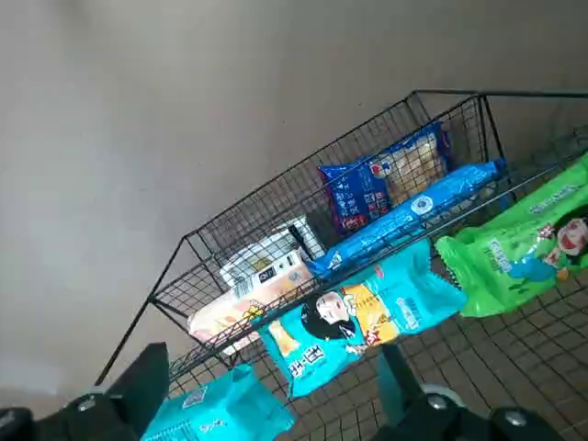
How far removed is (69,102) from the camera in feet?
1.948

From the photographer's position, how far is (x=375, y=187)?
51.0 centimetres

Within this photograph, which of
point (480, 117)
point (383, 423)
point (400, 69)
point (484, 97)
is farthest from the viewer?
point (383, 423)

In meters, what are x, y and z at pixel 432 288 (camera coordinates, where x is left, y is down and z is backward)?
(-0.078, 0.038, -0.202)

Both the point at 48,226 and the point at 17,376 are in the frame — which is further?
the point at 17,376

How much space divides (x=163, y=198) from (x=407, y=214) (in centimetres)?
41.0

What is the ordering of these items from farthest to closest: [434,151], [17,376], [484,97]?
[17,376], [434,151], [484,97]

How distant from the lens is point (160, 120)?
1.916 feet

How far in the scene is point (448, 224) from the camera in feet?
0.606

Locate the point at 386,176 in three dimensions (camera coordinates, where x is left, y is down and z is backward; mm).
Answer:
(-130, -64, -506)

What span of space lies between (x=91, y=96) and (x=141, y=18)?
150 mm

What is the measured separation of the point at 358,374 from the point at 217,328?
1.047ft

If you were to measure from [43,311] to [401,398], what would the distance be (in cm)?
75.1

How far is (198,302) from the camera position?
621 millimetres

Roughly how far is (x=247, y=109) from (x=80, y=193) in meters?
0.327

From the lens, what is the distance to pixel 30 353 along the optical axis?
2.193ft

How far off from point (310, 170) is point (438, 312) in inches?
15.80

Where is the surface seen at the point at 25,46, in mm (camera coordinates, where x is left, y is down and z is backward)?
(448, -292, -587)

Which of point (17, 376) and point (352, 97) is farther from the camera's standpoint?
point (17, 376)

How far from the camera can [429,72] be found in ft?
1.764

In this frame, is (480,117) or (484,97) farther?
(480,117)

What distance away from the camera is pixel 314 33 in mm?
544

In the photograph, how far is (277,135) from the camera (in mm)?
571
